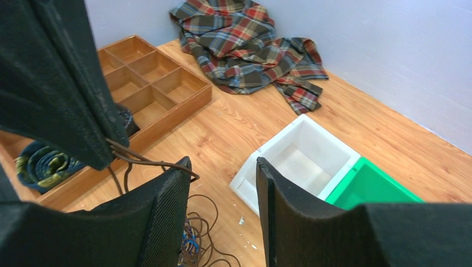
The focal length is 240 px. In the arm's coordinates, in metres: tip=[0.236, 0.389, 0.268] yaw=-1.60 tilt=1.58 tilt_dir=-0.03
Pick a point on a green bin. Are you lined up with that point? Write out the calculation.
Green bin: pixel (366, 186)
Where the gripper would land if lowered straight down: (209, 261)
Error right in the picture: about 0.254 m
Error up in the picture: about 0.110 m
Picture right, in the arm's axes = (cos(yaw), sin(yaw)) = (cos(-1.60), sin(-1.60)) = (-0.029, -1.000)
Picture up, in the arm's axes = (-sin(yaw), cos(yaw)) = (1.000, -0.029)
Move = error right * picture right + error up * picture up = 0.254 * (-0.029, -1.000) + 0.110 * (1.000, -0.029) = (0.103, -0.257) m
New position = tip + move = (0.236, 0.389) + (0.103, -0.257) = (0.339, 0.132) m
Length of the move = sqrt(0.103^2 + (-0.257)^2) = 0.277 m
Lined up (within 0.02 m)? 0.277 >= 0.02, so no
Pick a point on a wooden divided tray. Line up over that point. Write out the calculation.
Wooden divided tray: pixel (162, 93)
Where the gripper would land if lowered straight down: (209, 261)
Error right in the picture: about -0.114 m
Error up in the picture: about 0.285 m
Picture right, in the arm's axes = (cos(yaw), sin(yaw)) = (cos(-1.60), sin(-1.60)) = (-0.029, -1.000)
Picture up, in the arm's axes = (-sin(yaw), cos(yaw)) = (1.000, -0.029)
Move = error right * picture right + error up * picture up = -0.114 * (-0.029, -1.000) + 0.285 * (1.000, -0.029) = (0.288, 0.106) m
New position = tip + move = (0.236, 0.389) + (0.288, 0.106) = (0.524, 0.495) m
Length of the move = sqrt(0.288^2 + 0.106^2) = 0.307 m
Lined up to begin with (within 0.02 m)? 0.307 >= 0.02, so no
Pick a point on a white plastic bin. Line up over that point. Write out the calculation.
White plastic bin: pixel (307, 154)
Where the gripper would land if lowered straight down: (209, 261)
Error right in the picture: about 0.176 m
Error up in the picture: about 0.189 m
Picture right, in the arm's axes = (cos(yaw), sin(yaw)) = (cos(-1.60), sin(-1.60)) = (-0.029, -1.000)
Picture up, in the arm's axes = (-sin(yaw), cos(yaw)) = (1.000, -0.029)
Move = error right * picture right + error up * picture up = 0.176 * (-0.029, -1.000) + 0.189 * (1.000, -0.029) = (0.184, -0.181) m
New position = tip + move = (0.236, 0.389) + (0.184, -0.181) = (0.420, 0.208) m
Length of the move = sqrt(0.184^2 + (-0.181)^2) = 0.258 m
Lined up to begin with (within 0.02 m)? 0.258 >= 0.02, so no
